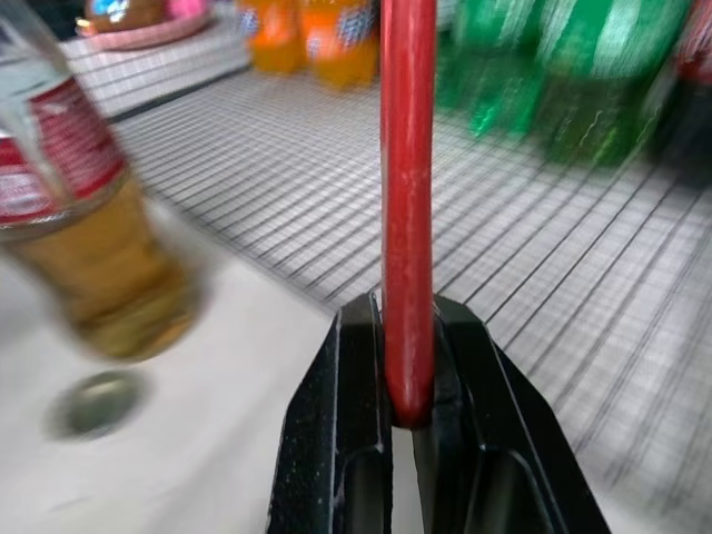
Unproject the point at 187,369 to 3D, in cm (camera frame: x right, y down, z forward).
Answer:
(-6.8, 4.4, 18.2)

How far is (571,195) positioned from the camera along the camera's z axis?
23.6cm

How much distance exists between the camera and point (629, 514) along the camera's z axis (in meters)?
0.12

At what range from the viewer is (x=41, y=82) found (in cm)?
13.3

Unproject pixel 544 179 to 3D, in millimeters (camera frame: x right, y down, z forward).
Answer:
(111, -48, 250)

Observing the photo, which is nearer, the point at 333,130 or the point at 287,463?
the point at 287,463

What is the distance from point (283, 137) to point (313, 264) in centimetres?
15.2

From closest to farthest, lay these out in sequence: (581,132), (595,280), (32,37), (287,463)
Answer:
(287,463)
(32,37)
(595,280)
(581,132)

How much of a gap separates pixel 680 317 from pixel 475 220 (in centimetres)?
9.7

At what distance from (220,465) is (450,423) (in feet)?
0.36

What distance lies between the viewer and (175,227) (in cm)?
26.0

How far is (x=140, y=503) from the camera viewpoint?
0.455 feet

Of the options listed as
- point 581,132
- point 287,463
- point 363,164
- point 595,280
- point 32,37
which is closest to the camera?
point 287,463

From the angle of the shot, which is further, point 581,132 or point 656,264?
point 581,132

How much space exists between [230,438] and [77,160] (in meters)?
0.11

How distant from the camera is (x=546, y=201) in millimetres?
234

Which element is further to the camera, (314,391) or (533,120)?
(533,120)

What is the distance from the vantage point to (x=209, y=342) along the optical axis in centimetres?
19.3

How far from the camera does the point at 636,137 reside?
0.761 feet

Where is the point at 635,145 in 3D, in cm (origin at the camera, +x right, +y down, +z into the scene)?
(15.4, -6.5, 23.5)

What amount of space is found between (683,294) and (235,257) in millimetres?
204

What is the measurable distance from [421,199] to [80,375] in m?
0.19

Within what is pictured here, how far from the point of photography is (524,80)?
0.26 meters
